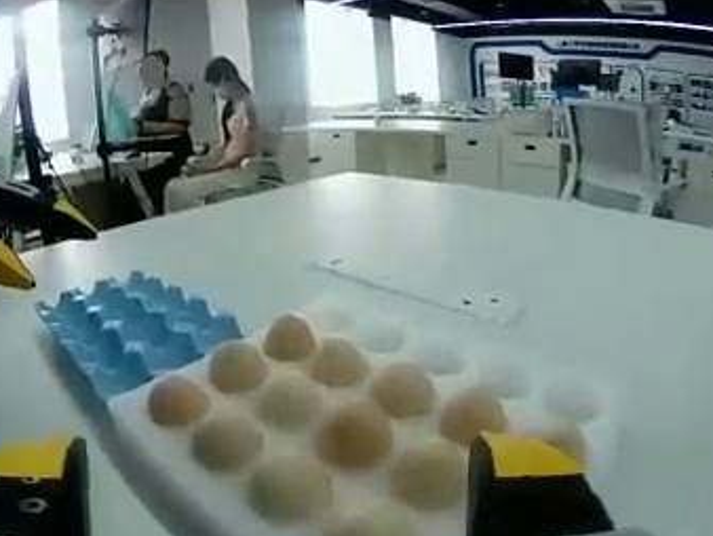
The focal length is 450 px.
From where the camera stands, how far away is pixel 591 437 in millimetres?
231

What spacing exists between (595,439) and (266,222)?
683 mm

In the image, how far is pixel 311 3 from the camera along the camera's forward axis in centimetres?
537.9

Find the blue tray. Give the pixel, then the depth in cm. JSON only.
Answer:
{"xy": [129, 326], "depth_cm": 36.3}

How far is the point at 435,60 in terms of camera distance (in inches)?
261.56

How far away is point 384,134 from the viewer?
11.817 feet

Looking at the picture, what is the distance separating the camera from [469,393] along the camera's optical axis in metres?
0.26

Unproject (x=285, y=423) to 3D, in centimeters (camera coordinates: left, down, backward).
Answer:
(4.0, 9.5, -25.6)

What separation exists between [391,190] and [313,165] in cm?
279.6

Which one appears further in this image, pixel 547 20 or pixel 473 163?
pixel 547 20

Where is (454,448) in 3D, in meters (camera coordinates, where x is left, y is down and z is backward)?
(-0.054, 0.094, -0.217)

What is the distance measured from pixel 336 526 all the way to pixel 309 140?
3700mm

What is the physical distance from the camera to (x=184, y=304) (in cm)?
42.5

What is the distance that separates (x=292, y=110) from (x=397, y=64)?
2.53 m

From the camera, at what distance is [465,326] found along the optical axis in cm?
44.1

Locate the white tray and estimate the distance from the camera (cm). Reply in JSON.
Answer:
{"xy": [230, 526], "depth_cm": 18.6}

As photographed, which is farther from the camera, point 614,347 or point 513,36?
point 513,36

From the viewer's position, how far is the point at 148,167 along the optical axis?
2.22m

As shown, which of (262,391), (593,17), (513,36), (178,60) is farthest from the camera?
(513,36)
